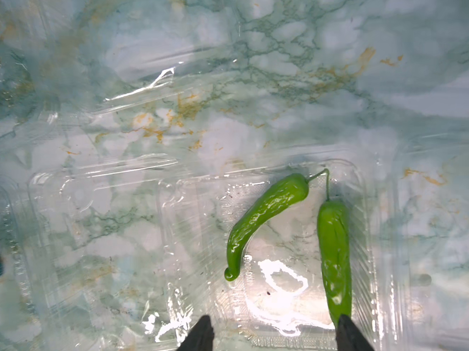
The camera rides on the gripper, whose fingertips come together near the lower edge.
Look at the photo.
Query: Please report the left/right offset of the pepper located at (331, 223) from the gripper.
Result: 4.3 cm right, roughly.
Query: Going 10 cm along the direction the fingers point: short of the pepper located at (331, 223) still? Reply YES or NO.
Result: NO
